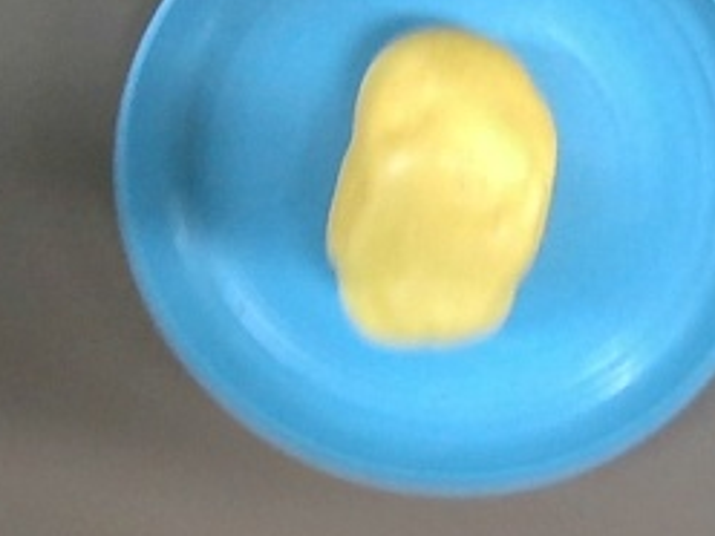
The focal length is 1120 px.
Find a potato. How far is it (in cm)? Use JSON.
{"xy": [445, 185], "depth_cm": 29.3}
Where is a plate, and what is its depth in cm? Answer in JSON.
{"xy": [641, 33], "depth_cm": 31.1}
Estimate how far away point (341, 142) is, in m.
0.34
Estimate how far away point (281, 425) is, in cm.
37.5
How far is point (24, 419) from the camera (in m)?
0.41
